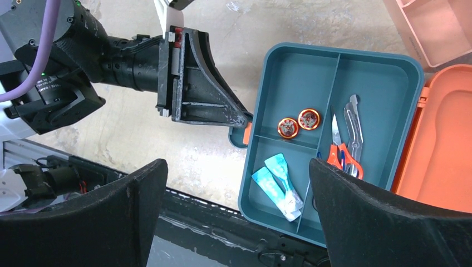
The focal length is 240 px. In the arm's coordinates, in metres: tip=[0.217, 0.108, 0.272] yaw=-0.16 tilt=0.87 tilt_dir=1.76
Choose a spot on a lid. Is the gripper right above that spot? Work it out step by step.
Lid: at (433, 178)
Going straight down, the gripper lands at: (287, 139)
Offset right in the image ~ 0.158 m
Offset up in the image ~ -0.041 m
Image right, in the arm's axes = (cos(yaw), sin(yaw)) = (cos(-0.16), sin(-0.16)) = (0.987, -0.159)
Image up, in the arm's axes = (-sin(yaw), cos(yaw)) = (0.159, 0.987)
Move = offset right * image right + offset up * image up = 0.158 * (0.987, -0.159) + (-0.041) * (0.159, 0.987) = (0.149, -0.066) m
Target = tip + move = (0.217, 0.108) + (0.149, -0.066) = (0.366, 0.042) m
Distance to move = sqrt(0.149**2 + (-0.066)**2) = 0.163 m
Lined up (within 0.02 m)? 0.163 >= 0.02, so no
